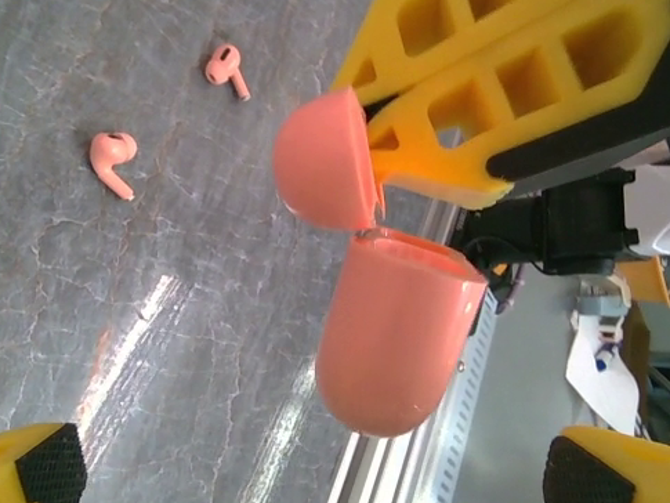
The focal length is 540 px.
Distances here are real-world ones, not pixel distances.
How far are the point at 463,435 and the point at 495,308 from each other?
13.8 cm

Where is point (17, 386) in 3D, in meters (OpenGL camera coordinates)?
(-0.128, -0.054, -0.212)

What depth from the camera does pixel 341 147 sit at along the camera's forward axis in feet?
0.241

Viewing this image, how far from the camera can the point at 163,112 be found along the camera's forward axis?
273 mm

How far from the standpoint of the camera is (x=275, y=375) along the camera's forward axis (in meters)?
0.324

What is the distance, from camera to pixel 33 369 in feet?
0.711

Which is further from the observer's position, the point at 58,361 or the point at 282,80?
the point at 282,80

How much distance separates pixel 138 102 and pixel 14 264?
98 millimetres

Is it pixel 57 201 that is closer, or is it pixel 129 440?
pixel 57 201

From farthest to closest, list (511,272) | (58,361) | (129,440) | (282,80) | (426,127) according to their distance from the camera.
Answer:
(511,272) > (282,80) > (129,440) > (58,361) > (426,127)

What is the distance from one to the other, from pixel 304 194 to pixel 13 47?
0.673 feet

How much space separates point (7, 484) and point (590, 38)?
4.46 inches

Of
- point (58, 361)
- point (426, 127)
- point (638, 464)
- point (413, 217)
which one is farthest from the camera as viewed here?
point (413, 217)

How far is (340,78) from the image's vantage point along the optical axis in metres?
0.110

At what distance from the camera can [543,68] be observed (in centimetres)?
9.3

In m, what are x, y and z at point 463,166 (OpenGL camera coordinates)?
(0.023, 0.015, -0.100)

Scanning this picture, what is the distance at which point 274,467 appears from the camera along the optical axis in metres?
0.319

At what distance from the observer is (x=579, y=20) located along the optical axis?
0.089m

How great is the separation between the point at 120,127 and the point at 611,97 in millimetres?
224

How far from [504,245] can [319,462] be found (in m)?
0.259

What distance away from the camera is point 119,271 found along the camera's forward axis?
249mm

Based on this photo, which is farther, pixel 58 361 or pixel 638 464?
pixel 58 361

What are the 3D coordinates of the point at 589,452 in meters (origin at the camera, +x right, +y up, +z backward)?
(0.038, -0.030, -0.082)
